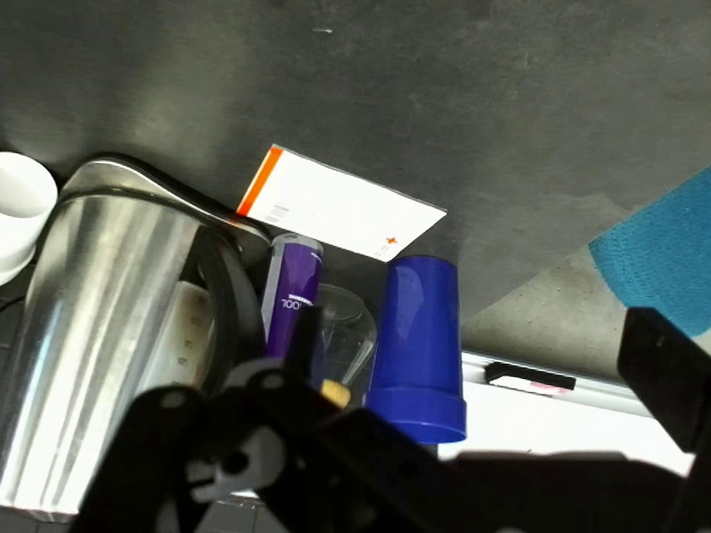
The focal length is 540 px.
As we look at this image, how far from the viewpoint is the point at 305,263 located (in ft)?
1.519

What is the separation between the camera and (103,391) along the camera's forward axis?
0.368 m

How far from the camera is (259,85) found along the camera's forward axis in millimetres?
324

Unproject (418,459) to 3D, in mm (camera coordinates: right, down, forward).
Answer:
(10, 30, 84)

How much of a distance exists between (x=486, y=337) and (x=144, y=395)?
0.829 m

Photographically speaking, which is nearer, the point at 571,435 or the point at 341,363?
the point at 341,363

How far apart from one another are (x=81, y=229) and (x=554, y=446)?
0.716 metres

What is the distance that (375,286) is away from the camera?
1.782 ft

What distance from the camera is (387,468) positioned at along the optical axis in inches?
3.24

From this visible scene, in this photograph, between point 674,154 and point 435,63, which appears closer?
point 435,63

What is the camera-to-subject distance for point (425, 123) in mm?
336

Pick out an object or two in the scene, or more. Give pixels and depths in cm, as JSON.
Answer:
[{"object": "blue cup", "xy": [418, 333], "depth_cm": 44.6}, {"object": "marker", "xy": [529, 375], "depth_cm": 82.1}, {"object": "whiteboard", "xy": [529, 423], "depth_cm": 82.1}, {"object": "white card", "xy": [344, 203], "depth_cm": 42.1}, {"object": "purple bottle", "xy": [295, 289], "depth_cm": 44.9}, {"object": "counter", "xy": [529, 111], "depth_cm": 31.7}]

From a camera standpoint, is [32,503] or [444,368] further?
[444,368]

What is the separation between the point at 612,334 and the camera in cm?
97.7

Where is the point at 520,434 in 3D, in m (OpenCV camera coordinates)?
(0.248, 0.253, 0.809)

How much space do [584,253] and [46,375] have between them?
37.07 inches

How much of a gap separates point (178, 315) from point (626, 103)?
0.323 meters

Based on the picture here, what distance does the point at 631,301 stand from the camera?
2.171 ft
